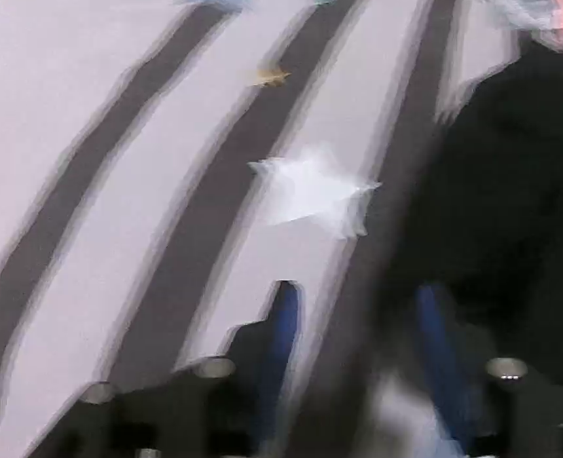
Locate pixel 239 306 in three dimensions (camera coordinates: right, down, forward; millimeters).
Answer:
(-21, 38, 198)

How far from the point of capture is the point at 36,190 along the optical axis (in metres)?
0.216

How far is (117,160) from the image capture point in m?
0.228

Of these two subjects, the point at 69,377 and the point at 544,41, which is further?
the point at 544,41

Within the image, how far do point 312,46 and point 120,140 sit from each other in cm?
15.4

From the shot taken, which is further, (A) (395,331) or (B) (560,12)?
(B) (560,12)

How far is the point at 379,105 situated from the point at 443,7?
0.168 m

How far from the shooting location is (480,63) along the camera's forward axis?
0.959 ft

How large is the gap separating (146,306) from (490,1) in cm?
43.0

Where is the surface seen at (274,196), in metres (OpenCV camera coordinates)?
(-0.004, -0.018, 0.224)

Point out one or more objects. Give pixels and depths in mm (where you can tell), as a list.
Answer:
- black garment (561, 227)
- striped bed cover (44, 96): 245 mm

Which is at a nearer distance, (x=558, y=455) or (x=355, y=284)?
(x=558, y=455)

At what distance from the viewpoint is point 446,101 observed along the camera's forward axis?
266 mm

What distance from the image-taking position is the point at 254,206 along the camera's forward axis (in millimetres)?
221

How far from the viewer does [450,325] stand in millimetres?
87

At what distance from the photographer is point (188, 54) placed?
0.876 ft

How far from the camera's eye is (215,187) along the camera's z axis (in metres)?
0.224

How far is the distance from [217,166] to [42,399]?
16.3 cm
